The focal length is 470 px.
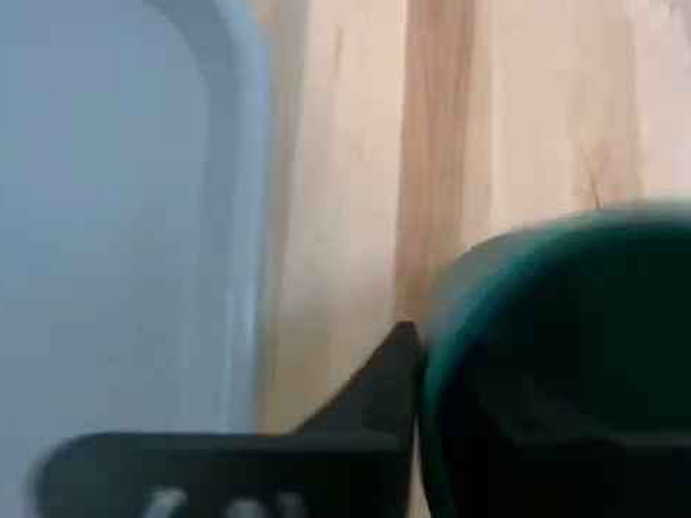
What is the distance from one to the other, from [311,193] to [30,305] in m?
0.101

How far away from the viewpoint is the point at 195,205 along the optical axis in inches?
6.79

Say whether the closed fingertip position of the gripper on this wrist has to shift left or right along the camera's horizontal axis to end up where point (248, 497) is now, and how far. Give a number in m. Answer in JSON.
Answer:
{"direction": "left", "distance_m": 0.025}

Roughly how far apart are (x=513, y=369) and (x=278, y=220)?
121mm

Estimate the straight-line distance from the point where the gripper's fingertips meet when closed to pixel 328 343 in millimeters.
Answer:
72

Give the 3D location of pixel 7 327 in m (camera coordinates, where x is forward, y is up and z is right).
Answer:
(0.152, -0.021, -0.105)

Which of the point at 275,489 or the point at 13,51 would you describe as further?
the point at 13,51

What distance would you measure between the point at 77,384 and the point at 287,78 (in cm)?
13.5

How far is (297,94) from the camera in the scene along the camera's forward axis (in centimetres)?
19.3

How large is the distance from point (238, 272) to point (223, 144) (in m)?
0.051

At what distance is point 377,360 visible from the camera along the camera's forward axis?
3.22 inches

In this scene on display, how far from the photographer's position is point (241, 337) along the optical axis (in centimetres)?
14.8

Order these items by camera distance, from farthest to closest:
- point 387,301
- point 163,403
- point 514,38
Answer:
point 514,38
point 387,301
point 163,403

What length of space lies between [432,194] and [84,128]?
0.133 meters

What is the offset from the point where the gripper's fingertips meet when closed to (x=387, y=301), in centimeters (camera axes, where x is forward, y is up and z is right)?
(7.6, 0.2, -0.1)

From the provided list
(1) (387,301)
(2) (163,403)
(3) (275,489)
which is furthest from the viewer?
(1) (387,301)

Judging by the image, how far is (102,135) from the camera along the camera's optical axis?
0.558 ft

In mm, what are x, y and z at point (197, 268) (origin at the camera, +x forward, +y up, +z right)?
(168, -3, -52)

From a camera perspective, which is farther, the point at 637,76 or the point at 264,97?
the point at 637,76

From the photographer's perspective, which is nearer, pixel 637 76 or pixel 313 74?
pixel 313 74

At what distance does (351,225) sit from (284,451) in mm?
155

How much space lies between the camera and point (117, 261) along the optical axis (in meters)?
0.163

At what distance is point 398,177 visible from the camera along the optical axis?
196mm

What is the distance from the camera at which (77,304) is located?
0.518 ft

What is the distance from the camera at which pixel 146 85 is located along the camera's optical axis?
0.177 metres

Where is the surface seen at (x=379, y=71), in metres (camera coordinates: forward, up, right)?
(0.204, 0.082, 0.015)

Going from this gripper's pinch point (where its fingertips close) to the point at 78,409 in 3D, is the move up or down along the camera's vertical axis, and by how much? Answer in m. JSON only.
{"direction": "down", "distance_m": 0.028}
